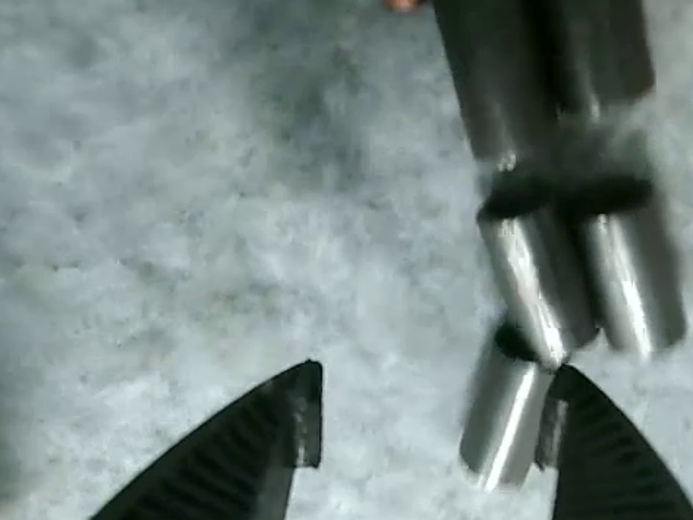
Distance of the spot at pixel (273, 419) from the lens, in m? About 0.108 m from the camera.
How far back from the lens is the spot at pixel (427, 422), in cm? About 16.6 cm from the camera.
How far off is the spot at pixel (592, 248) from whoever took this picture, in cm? 13.3 cm or so.
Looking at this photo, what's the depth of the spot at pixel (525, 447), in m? About 0.150 m.
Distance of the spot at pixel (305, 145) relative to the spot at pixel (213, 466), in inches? Around 2.8 in.
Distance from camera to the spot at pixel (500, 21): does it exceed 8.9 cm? yes
